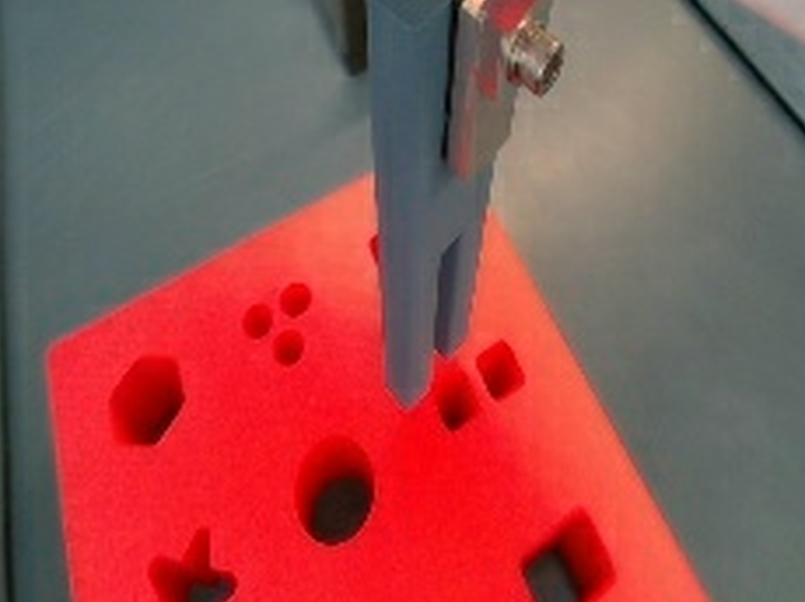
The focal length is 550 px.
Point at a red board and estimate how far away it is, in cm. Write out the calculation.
Position in the image: (229, 435)
Opposite edges: (57, 425), (610, 425)
Size in the image = 610 - 57 = 553 px
Real size ≈ 25.5 cm
Distance from the camera = focal length * real size / size in the image = 550 * 25.5 / 553 = 25.4 cm
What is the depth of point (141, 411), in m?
0.28
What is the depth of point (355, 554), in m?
0.23
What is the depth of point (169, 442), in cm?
24.7
